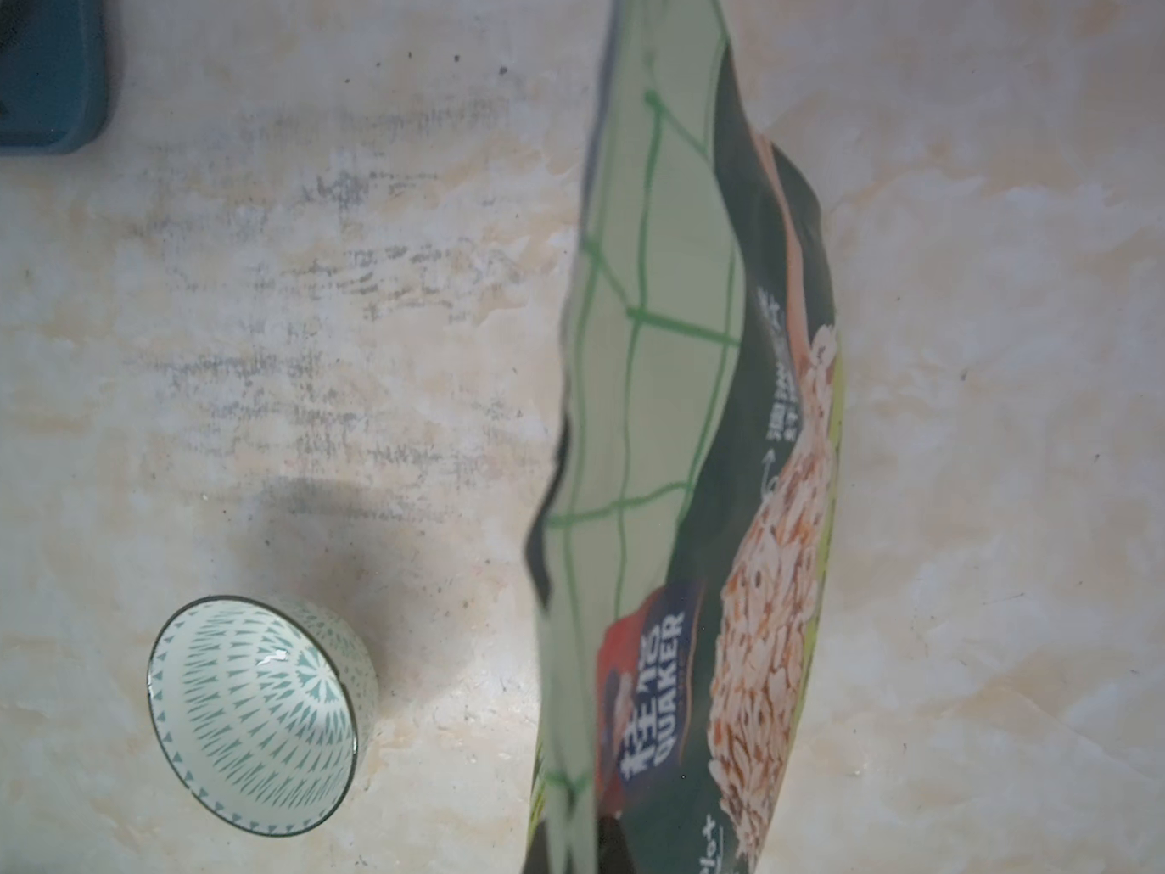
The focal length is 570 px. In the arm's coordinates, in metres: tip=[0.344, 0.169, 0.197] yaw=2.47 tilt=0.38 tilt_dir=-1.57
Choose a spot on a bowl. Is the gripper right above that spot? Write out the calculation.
Bowl: at (262, 687)
Where the gripper would land: (688, 550)
Gap right in the picture ≈ -0.222 m
Gap up in the picture ≈ -0.078 m
Picture right, in the arm's axes = (cos(yaw), sin(yaw)) = (cos(2.47), sin(2.47)) = (-0.783, 0.622)
Picture up, in the arm's axes = (-sin(yaw), cos(yaw)) = (-0.622, -0.783)
Move = gap right × picture right + gap up × picture up = -0.222 × (-0.783, 0.622) + (-0.078) × (-0.622, -0.783) = (0.222, -0.077) m
Target = tip + move = (0.344, 0.169) + (0.222, -0.077) = (0.566, 0.092) m
Distance to move = √(0.222² + (-0.077)²) = 0.235 m
Lined up (within 0.02 m)? 0.235 ≥ 0.02, so no
